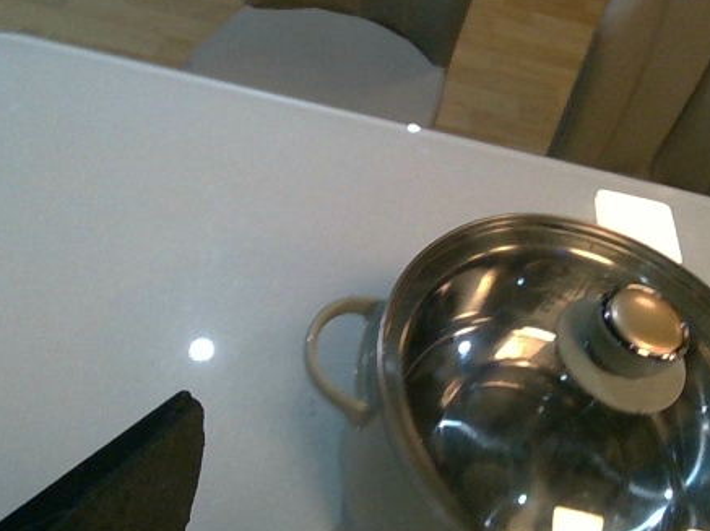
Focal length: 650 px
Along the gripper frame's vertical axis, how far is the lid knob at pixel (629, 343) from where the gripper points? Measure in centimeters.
Down by 10.6 cm.
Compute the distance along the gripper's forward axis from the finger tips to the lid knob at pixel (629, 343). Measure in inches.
Roughly 6.8 in.
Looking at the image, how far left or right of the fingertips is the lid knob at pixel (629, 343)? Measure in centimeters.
Right by 9.5 cm.
